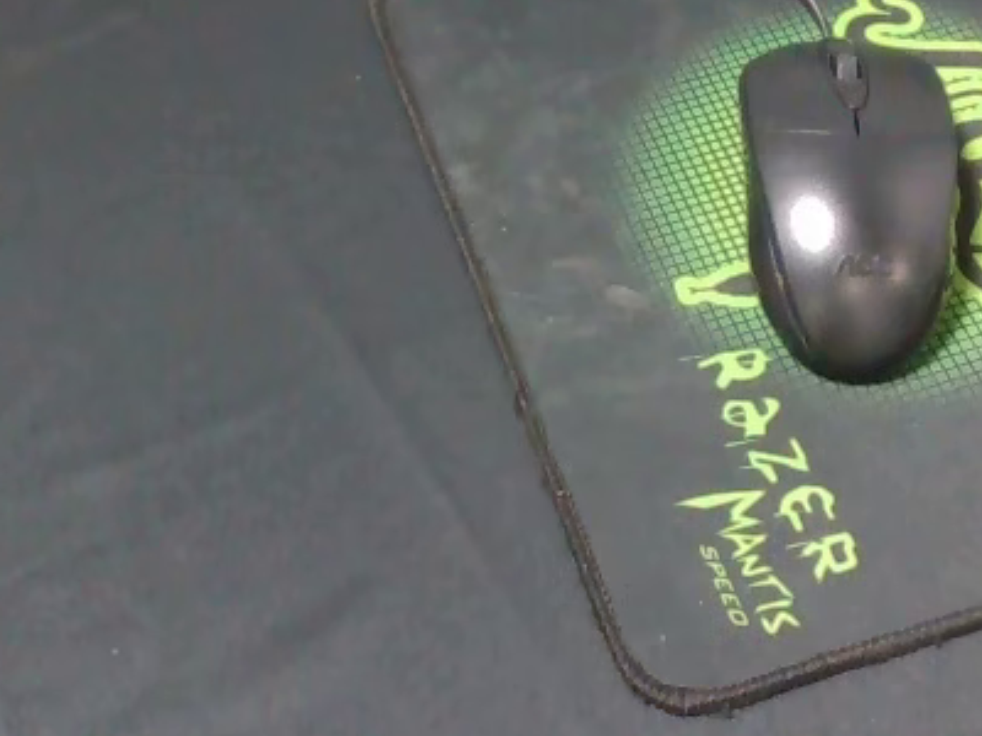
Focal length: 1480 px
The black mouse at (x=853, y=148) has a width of five centimetres.
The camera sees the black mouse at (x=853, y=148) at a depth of forty centimetres.
